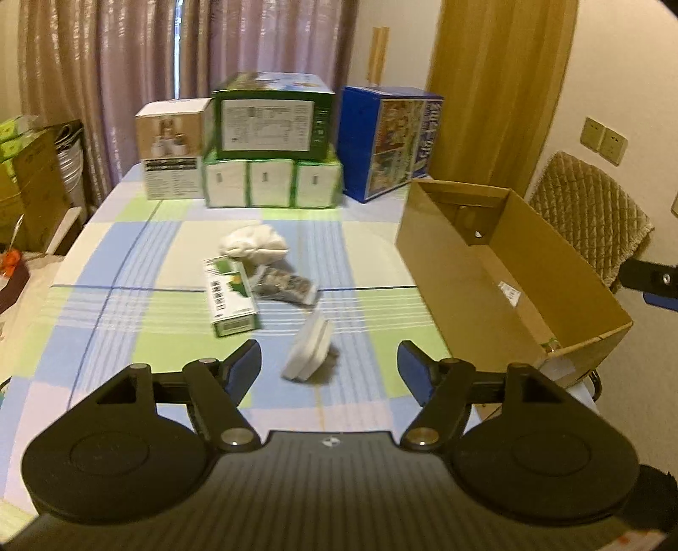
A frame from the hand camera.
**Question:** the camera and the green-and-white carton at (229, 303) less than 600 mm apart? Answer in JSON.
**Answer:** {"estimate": true}

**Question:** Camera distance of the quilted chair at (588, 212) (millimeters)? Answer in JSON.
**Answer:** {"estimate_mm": 657}

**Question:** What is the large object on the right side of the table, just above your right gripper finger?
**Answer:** It is an open, mostly empty cardboard box.

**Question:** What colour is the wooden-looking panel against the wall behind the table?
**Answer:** Yellowish brown

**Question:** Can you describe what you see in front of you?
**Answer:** A table with a pastel checked cloth holds several boxes, a bunched white item and a few small objects, with curtains behind it and my black gripper in the foreground.

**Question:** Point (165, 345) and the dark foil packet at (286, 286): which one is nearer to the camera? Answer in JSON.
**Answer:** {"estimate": "point (165, 345)"}

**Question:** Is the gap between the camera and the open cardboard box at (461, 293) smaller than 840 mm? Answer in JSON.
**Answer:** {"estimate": true}

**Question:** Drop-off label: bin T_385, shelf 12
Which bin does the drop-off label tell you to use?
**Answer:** Bin T_385

